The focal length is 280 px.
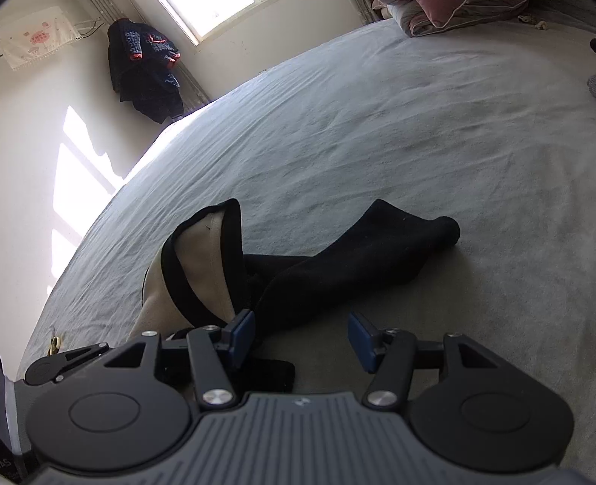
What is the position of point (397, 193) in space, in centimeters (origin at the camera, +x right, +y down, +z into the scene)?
(9.3, -4.6, 25.0)

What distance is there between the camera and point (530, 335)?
0.375 feet

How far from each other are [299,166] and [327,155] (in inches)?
1.71

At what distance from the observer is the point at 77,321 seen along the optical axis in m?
0.494

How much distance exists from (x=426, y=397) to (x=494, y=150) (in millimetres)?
264

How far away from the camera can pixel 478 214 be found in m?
0.187

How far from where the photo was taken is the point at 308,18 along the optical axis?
1.761 metres

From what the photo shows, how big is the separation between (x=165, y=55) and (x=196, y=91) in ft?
1.709

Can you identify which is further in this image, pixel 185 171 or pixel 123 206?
pixel 123 206

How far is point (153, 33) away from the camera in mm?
1726

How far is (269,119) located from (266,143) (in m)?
0.135

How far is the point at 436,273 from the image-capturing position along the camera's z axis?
0.583 ft

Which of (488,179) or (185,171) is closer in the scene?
(488,179)

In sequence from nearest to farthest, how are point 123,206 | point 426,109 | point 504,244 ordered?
point 504,244 → point 426,109 → point 123,206

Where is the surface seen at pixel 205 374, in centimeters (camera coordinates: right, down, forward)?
(-2.4, 3.4, 6.5)

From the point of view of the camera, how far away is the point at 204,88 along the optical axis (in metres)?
2.332

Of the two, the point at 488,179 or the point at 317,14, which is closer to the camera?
the point at 488,179

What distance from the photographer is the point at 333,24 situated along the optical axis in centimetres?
176.0

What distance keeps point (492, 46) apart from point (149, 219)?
83.4 centimetres

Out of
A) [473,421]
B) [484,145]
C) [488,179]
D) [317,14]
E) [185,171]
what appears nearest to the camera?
[473,421]

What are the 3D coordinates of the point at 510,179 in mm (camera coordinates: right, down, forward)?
(183, -55, 188)

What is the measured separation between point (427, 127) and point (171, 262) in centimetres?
30.6

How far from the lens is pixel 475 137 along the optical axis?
0.240 m
